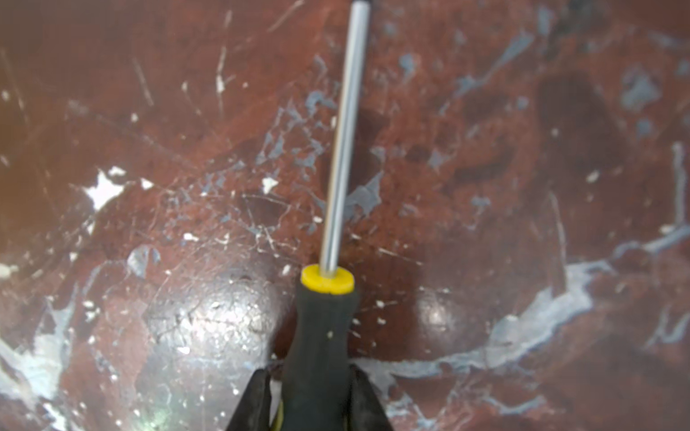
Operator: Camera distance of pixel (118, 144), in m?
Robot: Around 0.081 meters
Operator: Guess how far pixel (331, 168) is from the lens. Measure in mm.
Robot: Around 84 millimeters
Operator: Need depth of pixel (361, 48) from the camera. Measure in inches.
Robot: Around 3.0 inches
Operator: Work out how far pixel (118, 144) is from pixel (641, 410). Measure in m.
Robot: Around 0.170 meters
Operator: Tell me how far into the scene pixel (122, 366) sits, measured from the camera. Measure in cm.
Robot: Around 10.0 centimeters
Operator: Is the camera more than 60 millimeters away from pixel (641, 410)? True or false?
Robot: True
